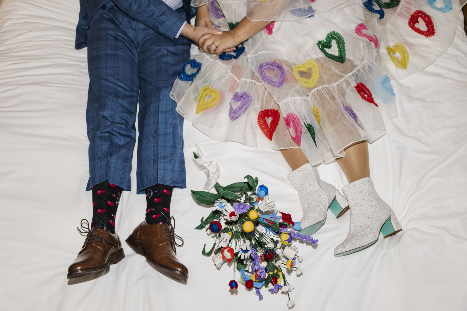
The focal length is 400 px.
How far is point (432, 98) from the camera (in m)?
1.77
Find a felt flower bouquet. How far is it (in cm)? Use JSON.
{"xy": [251, 236], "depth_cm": 137.0}
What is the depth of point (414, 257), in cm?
145.8
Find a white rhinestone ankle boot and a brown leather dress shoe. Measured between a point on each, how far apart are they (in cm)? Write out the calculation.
White rhinestone ankle boot: at (366, 218), depth ≈ 149.5 cm
Brown leather dress shoe: at (158, 248), depth ≈ 151.2 cm
Gap across the image ≈ 79.0 cm
Depth gap = 151.2 − 149.5 = 1.7 cm
Total distance = √(gap across the image² + depth gap²) = √(79.0² + 1.7²) = 79.0 cm
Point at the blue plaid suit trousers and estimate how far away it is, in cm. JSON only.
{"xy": [119, 95], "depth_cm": 173.3}
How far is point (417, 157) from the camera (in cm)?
167.3
